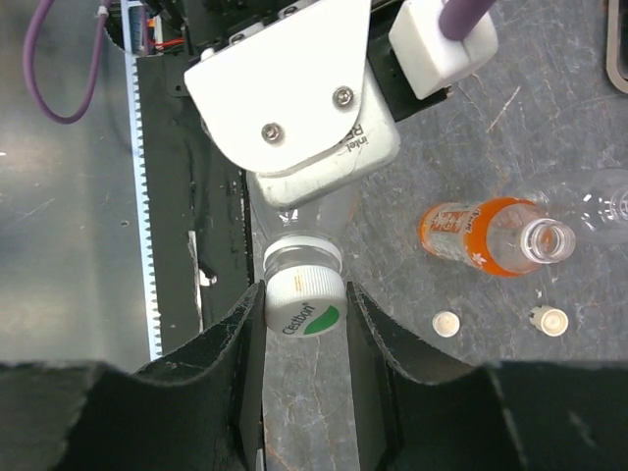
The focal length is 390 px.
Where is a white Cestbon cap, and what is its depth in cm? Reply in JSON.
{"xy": [548, 319], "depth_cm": 44.8}
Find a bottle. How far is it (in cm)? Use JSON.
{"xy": [502, 235], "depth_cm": 27.7}
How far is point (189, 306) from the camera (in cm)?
46.5
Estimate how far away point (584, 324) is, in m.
0.473
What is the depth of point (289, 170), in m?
0.102
